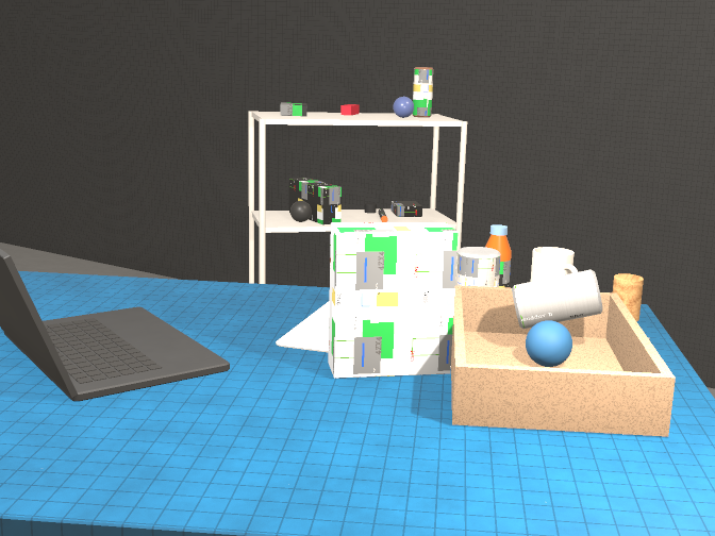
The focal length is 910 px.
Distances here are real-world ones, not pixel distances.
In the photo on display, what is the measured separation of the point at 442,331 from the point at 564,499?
371mm

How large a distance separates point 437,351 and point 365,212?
53.91 inches

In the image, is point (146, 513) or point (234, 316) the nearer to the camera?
point (146, 513)

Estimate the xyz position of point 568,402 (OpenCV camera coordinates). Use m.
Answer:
(0.253, 0.161, 1.083)

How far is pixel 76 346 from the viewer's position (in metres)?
1.32

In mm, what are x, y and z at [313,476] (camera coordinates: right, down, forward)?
(-47, 222, 969)

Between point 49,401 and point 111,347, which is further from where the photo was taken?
point 111,347

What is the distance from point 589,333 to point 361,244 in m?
0.45

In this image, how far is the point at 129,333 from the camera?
1385mm

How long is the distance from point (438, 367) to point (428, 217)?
132.1 cm

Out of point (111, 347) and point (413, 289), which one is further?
point (111, 347)

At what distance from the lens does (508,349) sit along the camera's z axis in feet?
4.51

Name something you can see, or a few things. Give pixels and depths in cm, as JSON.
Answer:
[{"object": "cylinder", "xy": [629, 291], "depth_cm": 151.9}, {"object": "laptop", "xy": [83, 340], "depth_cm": 134.4}, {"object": "can", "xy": [558, 299], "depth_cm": 129.4}, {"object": "ball", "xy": [549, 344], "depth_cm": 126.7}]

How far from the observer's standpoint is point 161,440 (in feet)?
3.44

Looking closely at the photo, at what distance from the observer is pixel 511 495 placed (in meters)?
0.94

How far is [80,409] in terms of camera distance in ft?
3.71

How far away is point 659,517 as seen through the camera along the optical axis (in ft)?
2.94

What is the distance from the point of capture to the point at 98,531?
87.2 cm
